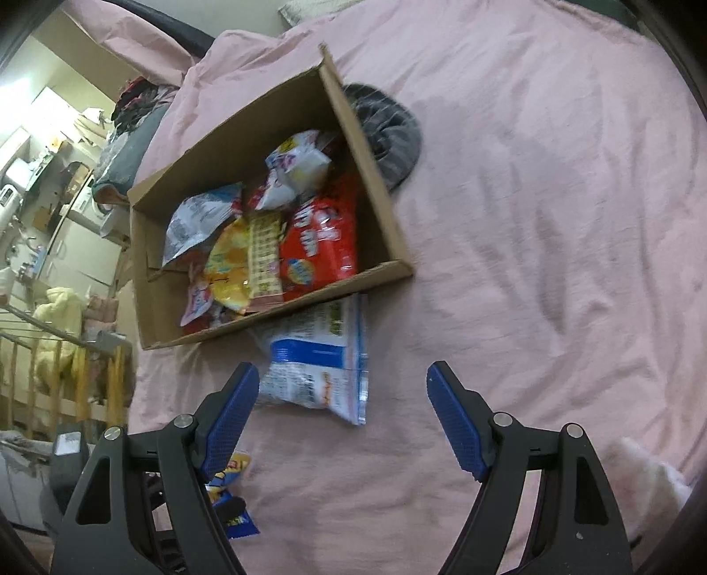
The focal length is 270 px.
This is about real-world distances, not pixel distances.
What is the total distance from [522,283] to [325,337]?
16.0cm

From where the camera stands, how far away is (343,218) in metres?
0.212

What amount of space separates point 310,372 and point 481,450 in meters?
0.134

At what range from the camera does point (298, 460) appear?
0.205 m

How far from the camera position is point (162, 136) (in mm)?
480

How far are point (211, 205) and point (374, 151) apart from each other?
0.575 feet

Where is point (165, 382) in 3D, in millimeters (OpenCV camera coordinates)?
(-249, 125, 310)

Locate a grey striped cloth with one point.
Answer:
[389,128]

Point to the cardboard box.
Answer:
(380,221)

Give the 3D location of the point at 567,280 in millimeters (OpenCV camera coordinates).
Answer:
(172, -11, 155)

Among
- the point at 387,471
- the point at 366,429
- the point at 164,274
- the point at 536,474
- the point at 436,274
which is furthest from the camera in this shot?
the point at 164,274

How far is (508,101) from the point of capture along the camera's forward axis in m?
0.225

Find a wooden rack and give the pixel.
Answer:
[58, 376]

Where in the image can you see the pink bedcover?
[530, 221]

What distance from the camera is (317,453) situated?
201 millimetres

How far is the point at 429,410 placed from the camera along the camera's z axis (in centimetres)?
17.9

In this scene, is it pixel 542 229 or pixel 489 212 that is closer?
pixel 542 229

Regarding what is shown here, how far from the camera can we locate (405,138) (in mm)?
246

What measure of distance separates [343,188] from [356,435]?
0.207 meters

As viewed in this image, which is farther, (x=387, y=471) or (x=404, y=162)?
(x=404, y=162)

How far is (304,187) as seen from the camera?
0.218 m
